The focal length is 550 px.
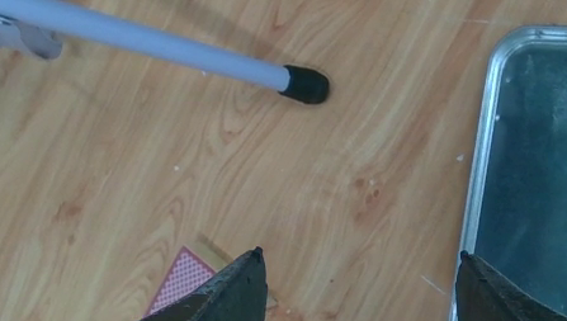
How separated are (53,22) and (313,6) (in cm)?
14.4

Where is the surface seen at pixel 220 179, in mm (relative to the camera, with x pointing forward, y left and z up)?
(353, 38, -12)

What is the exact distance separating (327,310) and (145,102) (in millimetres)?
186

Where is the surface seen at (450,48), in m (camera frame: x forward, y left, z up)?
(0.289, -0.090, 0.060)

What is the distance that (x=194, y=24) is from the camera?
372 millimetres

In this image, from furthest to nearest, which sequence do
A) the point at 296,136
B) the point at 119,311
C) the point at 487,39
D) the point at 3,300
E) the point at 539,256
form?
the point at 3,300 → the point at 119,311 → the point at 296,136 → the point at 487,39 → the point at 539,256

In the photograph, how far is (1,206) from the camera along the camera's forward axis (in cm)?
44.4

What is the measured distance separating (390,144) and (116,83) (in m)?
0.20

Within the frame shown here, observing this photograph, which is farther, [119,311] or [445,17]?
[119,311]

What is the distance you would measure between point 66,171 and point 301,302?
203mm

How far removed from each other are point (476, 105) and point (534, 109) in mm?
30

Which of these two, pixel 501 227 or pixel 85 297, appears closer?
pixel 501 227

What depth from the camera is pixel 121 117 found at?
395 millimetres

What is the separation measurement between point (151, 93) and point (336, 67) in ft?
0.44

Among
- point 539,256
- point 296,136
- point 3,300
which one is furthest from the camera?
point 3,300

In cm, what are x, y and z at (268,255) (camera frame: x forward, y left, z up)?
(33.3, 0.8, -5.8)

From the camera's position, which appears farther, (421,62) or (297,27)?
(297,27)

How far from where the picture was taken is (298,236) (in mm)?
324

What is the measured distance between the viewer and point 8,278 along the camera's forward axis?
436mm

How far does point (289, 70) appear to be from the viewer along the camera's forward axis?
0.30 metres

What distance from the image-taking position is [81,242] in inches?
15.92

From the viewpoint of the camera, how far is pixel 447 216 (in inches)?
11.13

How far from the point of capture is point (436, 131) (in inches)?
11.38
